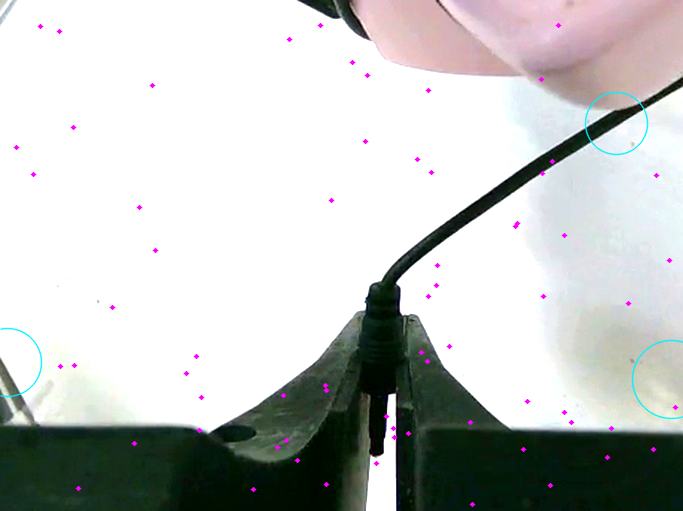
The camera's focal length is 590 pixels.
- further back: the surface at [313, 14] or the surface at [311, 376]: The surface at [313, 14]
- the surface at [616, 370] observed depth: 7 inches
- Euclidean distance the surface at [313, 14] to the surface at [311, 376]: 10 inches
